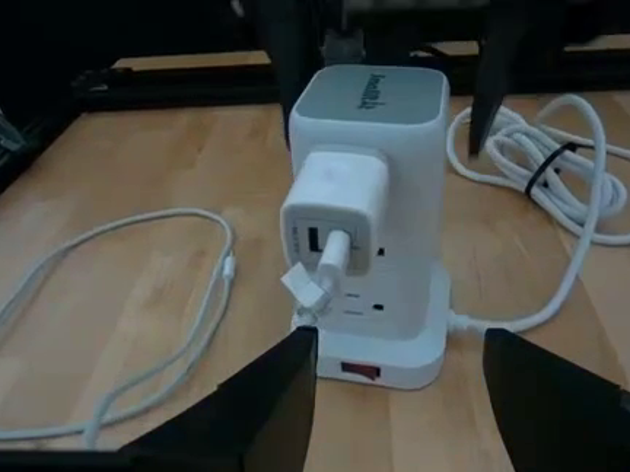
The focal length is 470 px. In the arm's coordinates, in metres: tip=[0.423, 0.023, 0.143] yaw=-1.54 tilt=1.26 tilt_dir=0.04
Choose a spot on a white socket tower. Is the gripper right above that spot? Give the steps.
White socket tower: pixel (372, 174)
Going straight down, the gripper lands: below the image
Offset right in the image: about -0.004 m
Offset up in the image: about 0.072 m
Image right, in the arm's axes = (cos(yaw), sin(yaw)) = (cos(-1.54), sin(-1.54)) = (0.031, -1.000)
Image up, in the arm's axes = (-sin(yaw), cos(yaw)) = (1.000, 0.031)
Move = offset right * image right + offset up * image up = -0.004 * (0.031, -1.000) + 0.072 * (1.000, 0.031) = (0.072, 0.006) m
Target = tip + move = (0.423, 0.023) + (0.072, 0.006) = (0.495, 0.029) m
Length of the move = sqrt(0.072^2 + 0.006^2) = 0.072 m
Lined up (within 0.02 m)? 0.072 >= 0.02, so no
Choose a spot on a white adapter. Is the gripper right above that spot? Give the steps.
White adapter: pixel (337, 219)
Going straight down, the gripper lands: below the image
Offset right in the image: about -0.015 m
Offset up in the image: about 0.053 m
Image right, in the arm's axes = (cos(yaw), sin(yaw)) = (cos(-1.54), sin(-1.54)) = (0.031, -1.000)
Image up, in the arm's axes = (-sin(yaw), cos(yaw)) = (1.000, 0.031)
Move = offset right * image right + offset up * image up = -0.015 * (0.031, -1.000) + 0.053 * (1.000, 0.031) = (0.053, 0.017) m
Target = tip + move = (0.423, 0.023) + (0.053, 0.017) = (0.476, 0.040) m
Length of the move = sqrt(0.053^2 + 0.017^2) = 0.056 m
Lined up (within 0.02 m)? 0.056 >= 0.02, so no
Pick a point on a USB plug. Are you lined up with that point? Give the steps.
USB plug: pixel (327, 261)
Going straight down, the gripper lands: below the image
Offset right in the image: about -0.019 m
Offset up in the image: about 0.043 m
Image right, in the arm's axes = (cos(yaw), sin(yaw)) = (cos(-1.54), sin(-1.54)) = (0.031, -1.000)
Image up, in the arm's axes = (-sin(yaw), cos(yaw)) = (1.000, 0.031)
Move = offset right * image right + offset up * image up = -0.019 * (0.031, -1.000) + 0.043 * (1.000, 0.031) = (0.042, 0.020) m
Target = tip + move = (0.423, 0.023) + (0.042, 0.020) = (0.465, 0.043) m
Length of the move = sqrt(0.042^2 + 0.020^2) = 0.047 m
Lined up (within 0.02 m)? 0.047 >= 0.02, so no
